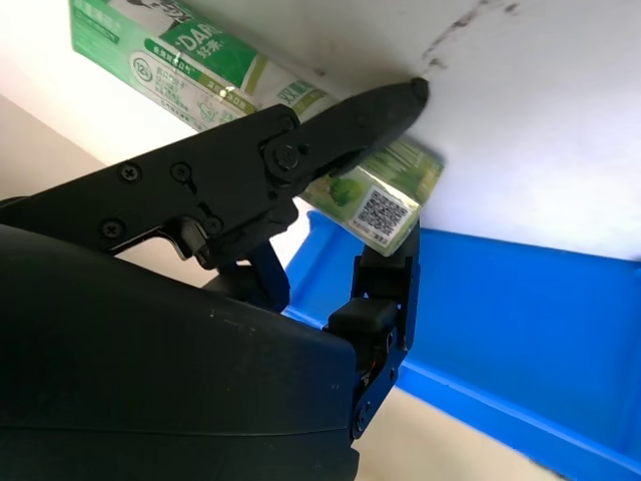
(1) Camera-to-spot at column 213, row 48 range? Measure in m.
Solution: In camera coordinates, the spot at column 213, row 48 has a depth of 0.130 meters.
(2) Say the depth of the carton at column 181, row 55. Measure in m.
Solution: In camera coordinates, the carton at column 181, row 55 has a depth of 0.126 meters.
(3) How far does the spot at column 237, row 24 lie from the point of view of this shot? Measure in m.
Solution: Seen from the camera, the spot at column 237, row 24 lies at a depth of 0.142 meters.
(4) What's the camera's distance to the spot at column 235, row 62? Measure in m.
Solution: The distance from the camera to the spot at column 235, row 62 comes out to 0.131 meters.
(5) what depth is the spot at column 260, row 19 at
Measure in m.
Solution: The depth at the spot at column 260, row 19 is 0.136 meters.
